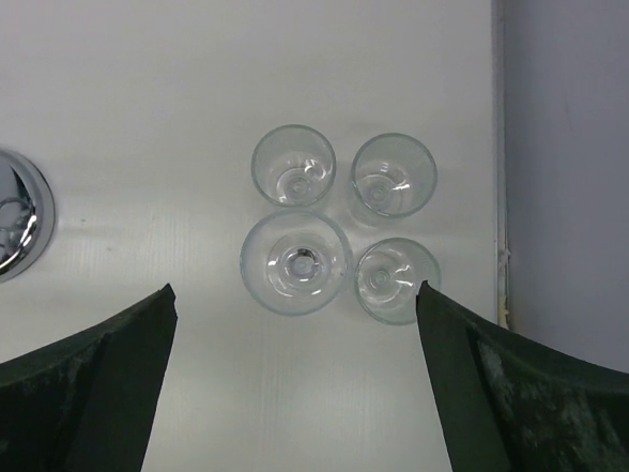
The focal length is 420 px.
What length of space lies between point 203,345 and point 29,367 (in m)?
0.37

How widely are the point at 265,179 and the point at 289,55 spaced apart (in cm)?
15.7

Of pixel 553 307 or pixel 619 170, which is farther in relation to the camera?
pixel 553 307

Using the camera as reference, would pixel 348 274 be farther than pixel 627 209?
Yes

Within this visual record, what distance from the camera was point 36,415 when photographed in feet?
0.24

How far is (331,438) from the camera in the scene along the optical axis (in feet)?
1.38

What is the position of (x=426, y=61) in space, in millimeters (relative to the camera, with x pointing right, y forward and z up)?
(121, 456, 189)

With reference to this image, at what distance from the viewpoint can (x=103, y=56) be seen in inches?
18.16

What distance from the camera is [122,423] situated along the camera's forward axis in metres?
0.10

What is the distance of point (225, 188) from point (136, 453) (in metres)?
0.35

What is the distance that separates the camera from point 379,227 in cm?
44.0

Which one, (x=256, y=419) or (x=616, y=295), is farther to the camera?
(x=256, y=419)

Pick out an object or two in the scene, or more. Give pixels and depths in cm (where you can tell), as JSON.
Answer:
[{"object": "wall", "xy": [568, 143], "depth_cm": 36.5}, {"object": "glasses", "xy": [297, 287]}]

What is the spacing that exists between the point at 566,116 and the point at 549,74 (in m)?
0.05

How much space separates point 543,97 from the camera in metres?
0.40

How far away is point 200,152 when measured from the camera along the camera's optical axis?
0.45 m

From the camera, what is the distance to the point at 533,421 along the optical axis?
70mm

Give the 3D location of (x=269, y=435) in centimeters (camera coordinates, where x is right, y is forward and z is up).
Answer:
(-4.6, 42.3, -20.3)
